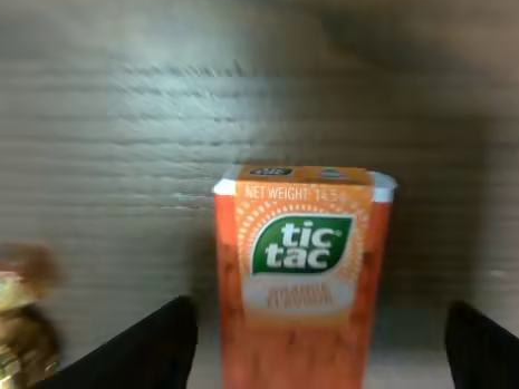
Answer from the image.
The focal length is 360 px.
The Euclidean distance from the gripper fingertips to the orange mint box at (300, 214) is 0.038 m.
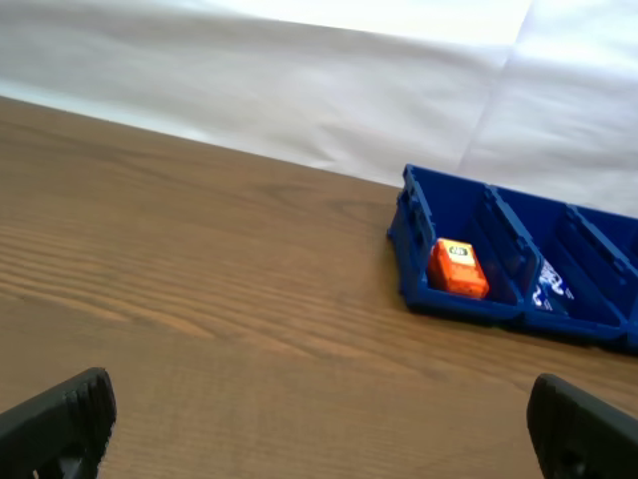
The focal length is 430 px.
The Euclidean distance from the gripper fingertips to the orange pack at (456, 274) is 0.315 m.
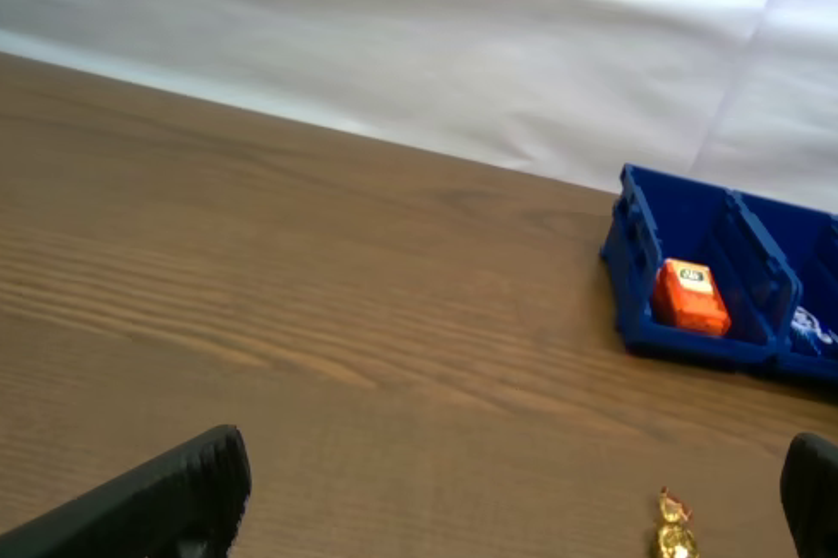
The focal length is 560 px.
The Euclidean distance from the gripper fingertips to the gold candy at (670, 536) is 0.223 m.
